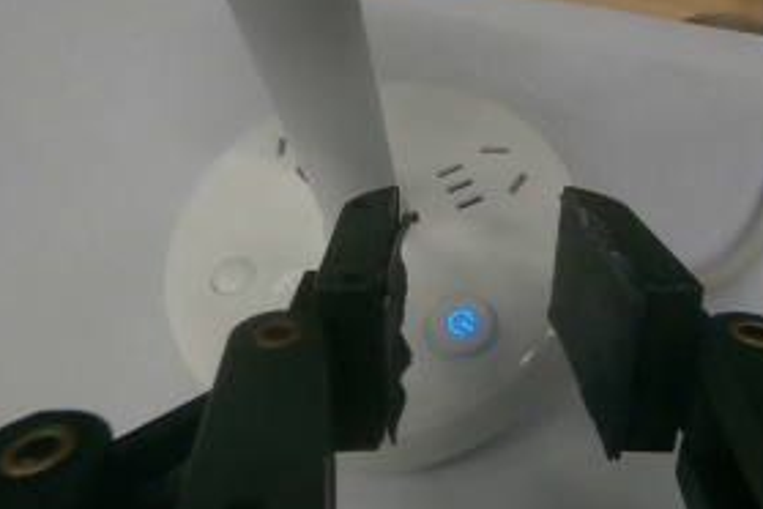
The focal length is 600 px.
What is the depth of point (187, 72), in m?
0.26
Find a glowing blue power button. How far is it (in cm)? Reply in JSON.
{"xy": [460, 324], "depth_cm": 14.1}
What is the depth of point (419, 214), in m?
0.16
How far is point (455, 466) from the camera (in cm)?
15.2
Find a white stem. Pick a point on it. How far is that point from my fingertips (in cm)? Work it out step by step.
Where the fingertips would meet: pixel (466, 253), depth ≈ 11.2 cm
White stem: pixel (288, 31), depth ≈ 10.3 cm
Ahead = object depth − fingertip depth = 10.3 − 11.2 = -0.9 cm
Right of the fingertips ≈ -3.2 cm
Down from the fingertips ≈ -3.9 cm
Distance = √(ahead² + right² + down²) = √((-0.9)² + (-3.2)² + (-3.9)²) = 5.1 cm
